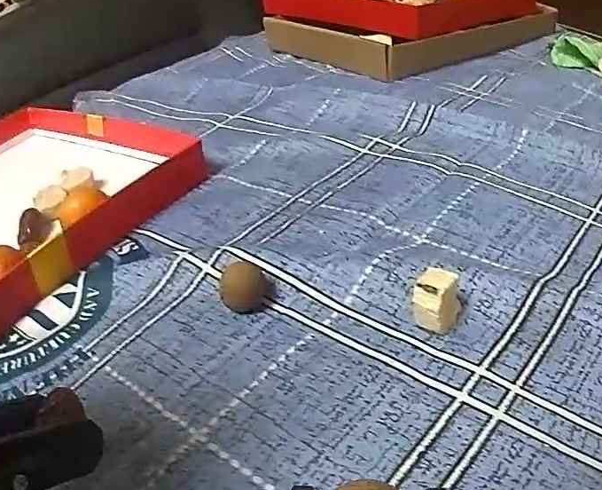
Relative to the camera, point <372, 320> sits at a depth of 0.23 m.
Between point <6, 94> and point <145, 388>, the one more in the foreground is point <145, 388>.
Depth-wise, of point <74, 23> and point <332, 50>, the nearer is point <332, 50>.
